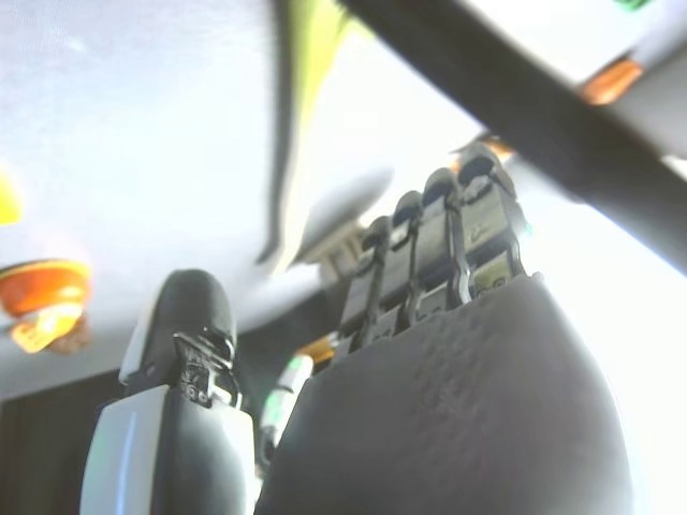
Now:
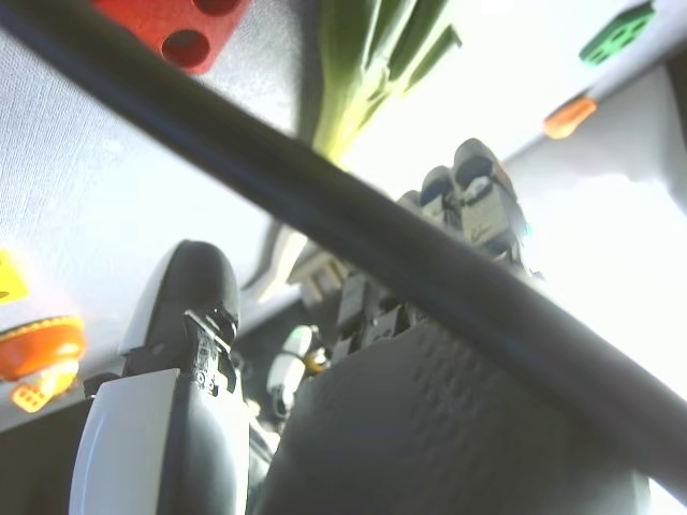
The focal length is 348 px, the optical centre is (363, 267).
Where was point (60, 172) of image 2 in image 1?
[24, 72]
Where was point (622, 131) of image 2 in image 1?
[672, 104]
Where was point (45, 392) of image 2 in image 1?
[46, 331]
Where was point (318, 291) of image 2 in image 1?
[336, 273]
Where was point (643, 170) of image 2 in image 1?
out of view
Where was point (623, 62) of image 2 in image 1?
[671, 17]
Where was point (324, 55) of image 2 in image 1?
out of view
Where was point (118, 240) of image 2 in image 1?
[105, 173]
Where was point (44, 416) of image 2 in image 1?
[76, 380]
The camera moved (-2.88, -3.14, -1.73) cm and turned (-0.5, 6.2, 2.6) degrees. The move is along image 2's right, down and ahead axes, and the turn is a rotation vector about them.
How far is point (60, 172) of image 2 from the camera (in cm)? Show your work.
In image 1: (24, 72)
Lens distortion: too large to triangulate
Depth ≈ 12.5 cm
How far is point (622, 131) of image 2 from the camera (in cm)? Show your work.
In image 1: (672, 104)
Lens distortion: too large to triangulate
Depth ≈ 44.2 cm
